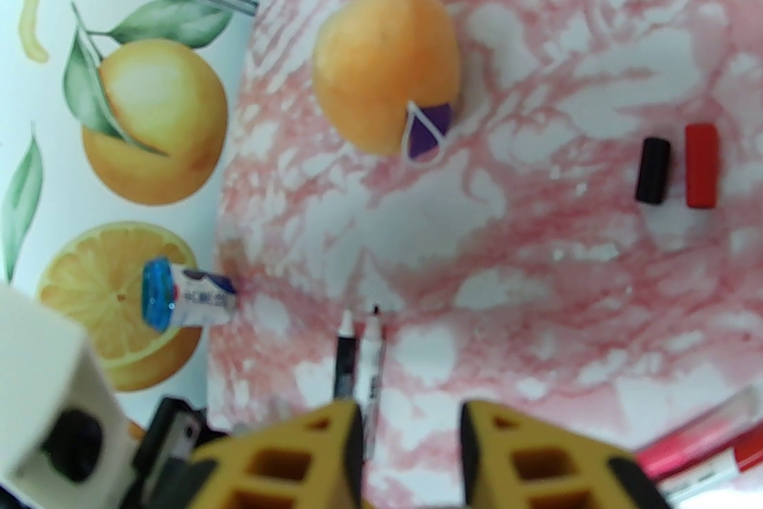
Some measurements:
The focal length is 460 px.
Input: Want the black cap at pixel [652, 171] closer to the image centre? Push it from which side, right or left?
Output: right
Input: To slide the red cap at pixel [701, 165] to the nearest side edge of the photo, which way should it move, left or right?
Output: right
